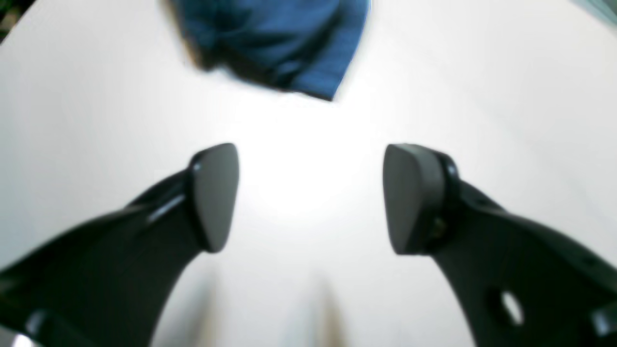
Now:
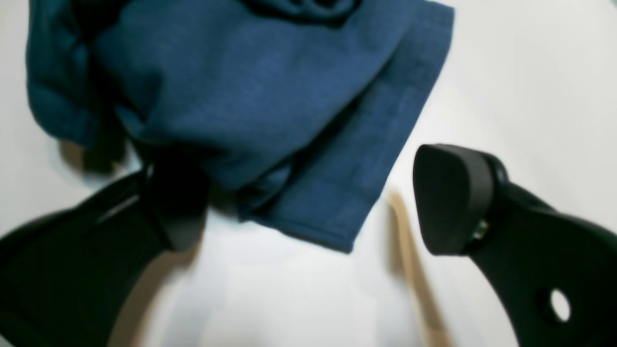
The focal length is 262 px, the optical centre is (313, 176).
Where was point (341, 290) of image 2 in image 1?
[367, 105]
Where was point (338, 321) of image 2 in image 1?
[368, 117]
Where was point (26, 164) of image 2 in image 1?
[184, 56]
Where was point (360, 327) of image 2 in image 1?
[379, 119]
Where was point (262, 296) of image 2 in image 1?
[329, 109]
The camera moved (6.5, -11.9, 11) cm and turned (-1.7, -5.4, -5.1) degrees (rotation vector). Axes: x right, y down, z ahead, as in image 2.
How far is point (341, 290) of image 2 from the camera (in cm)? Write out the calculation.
Same point in image 1: (367, 105)
Lens distortion: small
With the camera's turn undone = (367, 105) rotated by (1.7, 5.4, 5.1) degrees = (401, 101)
Shift in y = 101 - 290 = -189 px
Pixels from centre = 101 - 176 = -75 px
Depth = (focal length · move down - pixels from centre · move ahead) / shift = (262 · (-11.9) - (-75) · 11) / (-189) = (-3117.8 - (-825)) / (-189) = -2292.8 / (-189) = 12.1 cm
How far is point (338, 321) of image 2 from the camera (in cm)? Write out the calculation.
Same point in image 1: (368, 117)
Lens distortion: small
With the camera's turn undone = (368, 117) rotated by (1.7, 5.4, 5.1) degrees = (400, 114)
Shift in y = 114 - 321 = -207 px
Pixels from centre = 114 - 176 = -62 px
Depth = (focal length · move down - pixels from centre · move ahead) / shift = (262 · (-11.9) - (-62) · 11) / (-207) = (-3117.8 - (-682)) / (-207) = -2435.8 / (-207) = 11.8 cm
